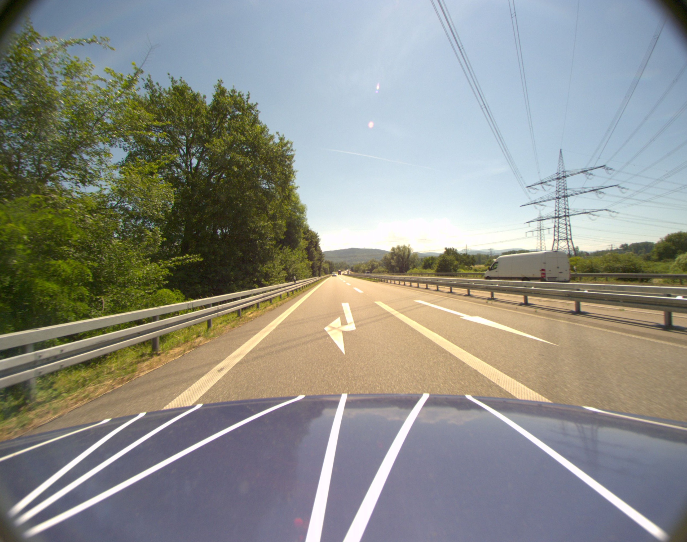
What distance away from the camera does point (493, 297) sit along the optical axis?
11.5m

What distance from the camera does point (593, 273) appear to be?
1405 cm

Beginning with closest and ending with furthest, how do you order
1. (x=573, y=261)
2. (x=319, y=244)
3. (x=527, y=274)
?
(x=573, y=261), (x=527, y=274), (x=319, y=244)

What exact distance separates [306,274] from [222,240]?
50.9 ft

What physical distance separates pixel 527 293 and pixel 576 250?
905 cm

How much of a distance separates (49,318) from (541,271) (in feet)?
74.1

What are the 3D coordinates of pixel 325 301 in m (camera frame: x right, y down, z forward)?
(-1.13, 1.58, 13.96)

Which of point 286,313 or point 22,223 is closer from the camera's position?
point 22,223

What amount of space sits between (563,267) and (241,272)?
2083 centimetres

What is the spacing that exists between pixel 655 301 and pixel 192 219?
1795 centimetres

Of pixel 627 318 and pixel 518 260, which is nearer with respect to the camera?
pixel 627 318

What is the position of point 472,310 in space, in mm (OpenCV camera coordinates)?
(5051, 1438, 9509)

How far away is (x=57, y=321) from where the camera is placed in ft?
15.1

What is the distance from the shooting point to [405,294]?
636 inches

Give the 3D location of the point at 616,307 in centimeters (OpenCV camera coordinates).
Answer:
(704, 87, 625)

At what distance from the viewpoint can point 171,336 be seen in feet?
16.7

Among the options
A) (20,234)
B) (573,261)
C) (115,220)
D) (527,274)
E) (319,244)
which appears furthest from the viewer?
(319,244)

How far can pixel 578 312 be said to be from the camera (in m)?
7.50

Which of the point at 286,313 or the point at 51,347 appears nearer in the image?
the point at 51,347

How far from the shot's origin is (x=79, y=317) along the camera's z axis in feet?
16.1

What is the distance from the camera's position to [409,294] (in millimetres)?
15820

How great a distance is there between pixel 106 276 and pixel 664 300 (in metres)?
14.1

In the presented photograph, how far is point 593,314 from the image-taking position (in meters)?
7.82
